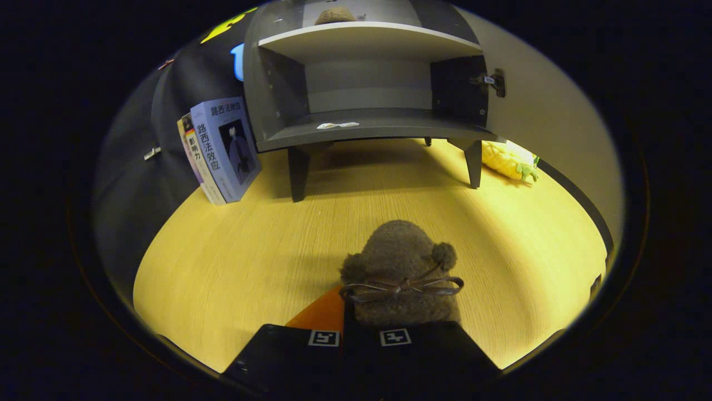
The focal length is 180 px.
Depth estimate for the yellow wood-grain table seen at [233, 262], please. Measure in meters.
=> 0.220
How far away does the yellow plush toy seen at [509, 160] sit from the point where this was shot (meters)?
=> 0.327
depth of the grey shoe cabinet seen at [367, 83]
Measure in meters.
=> 0.411
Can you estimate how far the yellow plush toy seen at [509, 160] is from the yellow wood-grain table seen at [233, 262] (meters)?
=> 0.618
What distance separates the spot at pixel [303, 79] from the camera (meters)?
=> 0.372
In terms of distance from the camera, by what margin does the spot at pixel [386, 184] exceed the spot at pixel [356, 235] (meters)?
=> 0.099
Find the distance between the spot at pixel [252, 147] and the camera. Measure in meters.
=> 0.426
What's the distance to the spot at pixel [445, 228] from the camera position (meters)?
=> 0.252
